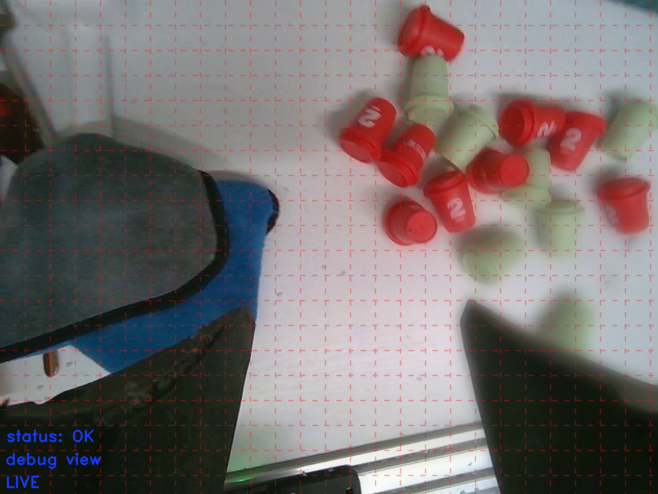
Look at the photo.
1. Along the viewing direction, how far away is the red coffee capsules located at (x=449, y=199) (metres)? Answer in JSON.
{"answer_m": 0.306}
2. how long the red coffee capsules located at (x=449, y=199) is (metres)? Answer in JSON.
{"answer_m": 0.048}
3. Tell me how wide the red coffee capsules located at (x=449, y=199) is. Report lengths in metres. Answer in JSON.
{"answer_m": 0.028}
